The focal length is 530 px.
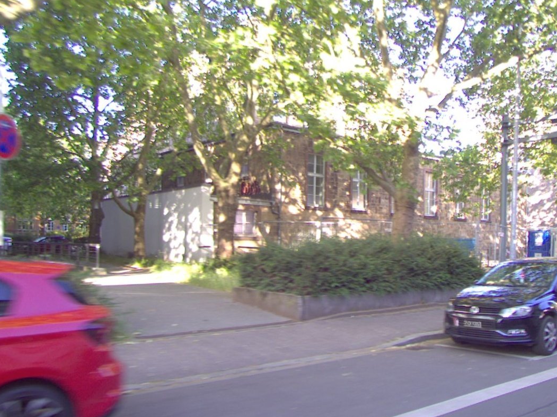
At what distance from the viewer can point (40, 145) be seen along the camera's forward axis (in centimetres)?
3294

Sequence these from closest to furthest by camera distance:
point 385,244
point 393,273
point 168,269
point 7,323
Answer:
point 7,323, point 393,273, point 385,244, point 168,269

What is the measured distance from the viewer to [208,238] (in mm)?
25897

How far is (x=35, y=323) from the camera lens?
3667 mm

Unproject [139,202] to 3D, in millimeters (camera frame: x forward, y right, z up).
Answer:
(27301, -7033, 235)

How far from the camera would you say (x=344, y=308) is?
10636mm

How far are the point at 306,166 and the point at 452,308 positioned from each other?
22.2 meters

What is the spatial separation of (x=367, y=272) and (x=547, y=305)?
13.3 ft

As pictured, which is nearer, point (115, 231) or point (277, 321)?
point (277, 321)

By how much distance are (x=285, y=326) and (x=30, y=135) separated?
31.3 metres

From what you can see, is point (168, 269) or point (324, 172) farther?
point (324, 172)

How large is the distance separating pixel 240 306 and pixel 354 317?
247cm

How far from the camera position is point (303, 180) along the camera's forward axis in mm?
29916

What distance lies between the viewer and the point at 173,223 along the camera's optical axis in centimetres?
2836

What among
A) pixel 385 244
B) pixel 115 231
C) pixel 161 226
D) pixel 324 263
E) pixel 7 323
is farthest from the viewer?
pixel 115 231

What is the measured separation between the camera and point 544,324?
294 inches

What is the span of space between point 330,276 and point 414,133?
170 inches

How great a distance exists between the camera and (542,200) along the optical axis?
44294mm

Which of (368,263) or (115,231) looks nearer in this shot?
(368,263)

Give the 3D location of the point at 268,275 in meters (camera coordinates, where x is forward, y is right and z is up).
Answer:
(11.26, -0.19, -1.39)

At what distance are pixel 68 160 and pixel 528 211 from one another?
37.6m

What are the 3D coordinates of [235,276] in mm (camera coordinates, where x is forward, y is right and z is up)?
(11824, -957, -1473)

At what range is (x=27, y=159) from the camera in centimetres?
3340
